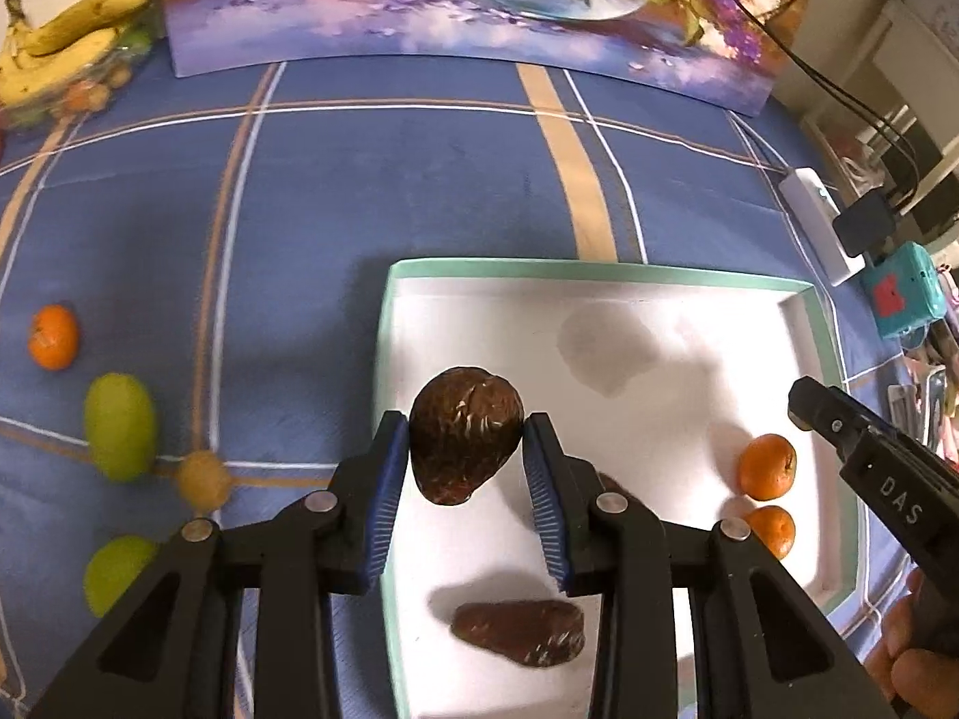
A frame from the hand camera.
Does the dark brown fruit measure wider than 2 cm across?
yes
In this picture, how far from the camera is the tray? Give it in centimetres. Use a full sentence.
The distance from the camera to the tray comes out to 20 cm.
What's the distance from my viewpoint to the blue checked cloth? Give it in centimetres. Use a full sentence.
Measured from the camera, the blue checked cloth is 23 cm away.
